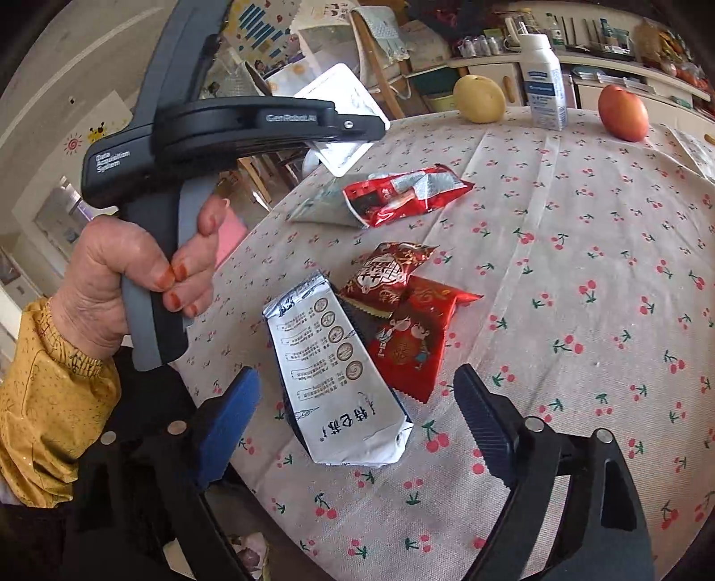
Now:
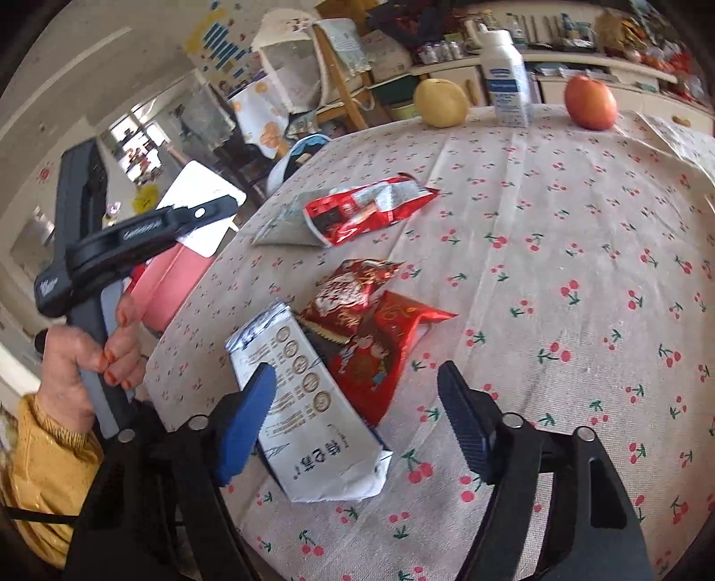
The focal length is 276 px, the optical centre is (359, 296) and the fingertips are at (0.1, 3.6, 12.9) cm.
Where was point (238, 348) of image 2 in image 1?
[275, 315]
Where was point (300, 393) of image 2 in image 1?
[334, 360]
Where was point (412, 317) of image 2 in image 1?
[448, 298]
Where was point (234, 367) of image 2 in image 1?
[271, 332]
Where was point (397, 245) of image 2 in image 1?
[432, 232]
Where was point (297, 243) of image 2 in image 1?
[335, 223]
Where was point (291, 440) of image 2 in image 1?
[321, 405]
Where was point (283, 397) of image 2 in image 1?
[317, 364]
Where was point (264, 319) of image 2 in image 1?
[303, 289]
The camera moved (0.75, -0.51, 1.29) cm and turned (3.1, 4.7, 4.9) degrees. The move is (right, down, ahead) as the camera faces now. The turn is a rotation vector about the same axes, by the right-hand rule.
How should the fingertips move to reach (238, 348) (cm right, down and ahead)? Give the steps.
In image 1: (275, 315)
Lens distortion: too large to triangulate
Depth by eye ~ 17.6 cm
Right of the camera ~ -8.4 cm
Down from the camera ~ 3.7 cm
From the fingertips = (right, down, depth) - fingertips = (-8.4, 3.7, 17.6) - (0.1, 3.6, 12.9) = (-8.5, 0.1, 4.7) cm
Would closing now pinch that exact spot? no
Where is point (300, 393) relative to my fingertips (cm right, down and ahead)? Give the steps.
In image 1: (334, 360)
Lens distortion: too large to triangulate
Depth by eye ~ 14.0 cm
Right of the camera ~ -3.2 cm
Down from the camera ~ 5.2 cm
From the fingertips = (right, down, depth) - fingertips = (-3.2, 5.2, 14.0) - (0.1, 3.6, 12.9) = (-3.3, 1.6, 1.1) cm
Would closing now pinch that exact spot? no
